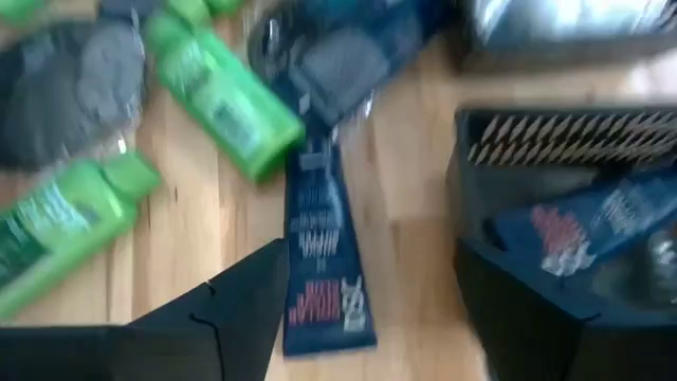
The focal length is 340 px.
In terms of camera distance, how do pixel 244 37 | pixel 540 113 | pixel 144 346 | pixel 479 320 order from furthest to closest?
pixel 244 37, pixel 540 113, pixel 479 320, pixel 144 346

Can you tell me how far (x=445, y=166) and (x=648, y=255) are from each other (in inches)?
4.47

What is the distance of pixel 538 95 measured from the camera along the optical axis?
20.8 centimetres

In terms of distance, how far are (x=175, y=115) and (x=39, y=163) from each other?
0.069 meters

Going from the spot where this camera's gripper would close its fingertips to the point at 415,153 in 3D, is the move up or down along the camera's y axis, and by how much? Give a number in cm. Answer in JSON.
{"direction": "up", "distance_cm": 3.9}

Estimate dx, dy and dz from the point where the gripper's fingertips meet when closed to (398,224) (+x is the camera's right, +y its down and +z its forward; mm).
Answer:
(18, 0, 75)

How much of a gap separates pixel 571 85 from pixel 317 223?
18.1 centimetres

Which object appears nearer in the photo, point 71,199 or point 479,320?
point 479,320

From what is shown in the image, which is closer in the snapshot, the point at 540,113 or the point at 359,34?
the point at 540,113

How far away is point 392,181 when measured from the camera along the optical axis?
19.0 cm

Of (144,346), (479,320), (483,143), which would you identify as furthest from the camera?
(483,143)

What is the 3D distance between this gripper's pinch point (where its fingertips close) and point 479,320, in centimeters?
3.5

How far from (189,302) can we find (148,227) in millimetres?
132

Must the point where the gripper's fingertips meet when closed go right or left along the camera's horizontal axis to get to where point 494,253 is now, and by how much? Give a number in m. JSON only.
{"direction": "right", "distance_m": 0.029}

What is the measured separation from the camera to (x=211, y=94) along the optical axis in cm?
16.8

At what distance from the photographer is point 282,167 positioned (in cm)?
18.7

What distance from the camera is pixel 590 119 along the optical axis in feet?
0.503

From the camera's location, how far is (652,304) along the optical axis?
179mm

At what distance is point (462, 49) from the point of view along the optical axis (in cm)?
18.3

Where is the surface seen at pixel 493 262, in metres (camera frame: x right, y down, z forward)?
(0.036, 0.018, 0.084)

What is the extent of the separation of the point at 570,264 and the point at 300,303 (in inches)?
5.34

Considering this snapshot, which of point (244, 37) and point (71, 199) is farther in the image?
point (244, 37)

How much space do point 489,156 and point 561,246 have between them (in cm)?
5.8

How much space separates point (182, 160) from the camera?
185 millimetres

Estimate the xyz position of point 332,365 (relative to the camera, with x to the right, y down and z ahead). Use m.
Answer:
(-0.006, 0.085, 0.166)

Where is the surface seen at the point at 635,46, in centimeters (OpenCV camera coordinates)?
(15.9, -8.0, 18.7)

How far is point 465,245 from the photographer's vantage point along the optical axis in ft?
0.326
